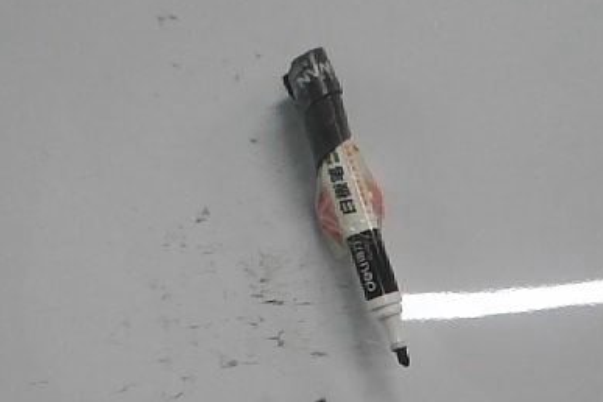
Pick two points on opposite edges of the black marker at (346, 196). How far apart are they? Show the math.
Real size ≈ 11.6 cm
Opposite edges: (310, 50), (378, 319)
Size in pixels = √((378 − 310)² + (319 − 50)²) = 277 px
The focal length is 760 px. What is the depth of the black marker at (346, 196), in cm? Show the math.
Distance = focal length × real size ÷ size in pixels = 760 × 11.6 ÷ 277 = 31.8 cm
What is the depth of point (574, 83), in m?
0.34
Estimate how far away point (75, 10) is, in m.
0.35
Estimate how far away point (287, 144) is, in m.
0.35
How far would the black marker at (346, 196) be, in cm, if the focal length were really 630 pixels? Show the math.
Distance = focal length × real size ÷ size in pixels = 630 × 11.6 ÷ 277 = 26.4 cm
